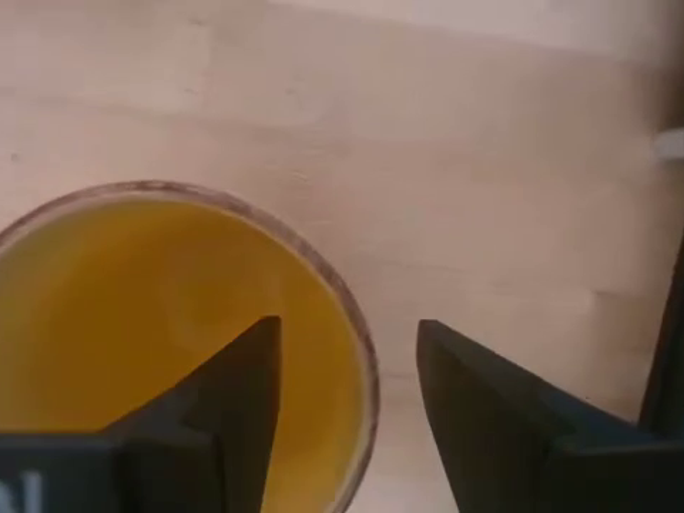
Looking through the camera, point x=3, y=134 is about 0.166 m away.
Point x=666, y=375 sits 0.201 m from the camera.
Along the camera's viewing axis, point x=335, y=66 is 0.180 m out.
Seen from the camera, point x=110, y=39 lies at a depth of 0.168 m.
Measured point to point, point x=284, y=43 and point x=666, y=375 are 0.205 m apart.
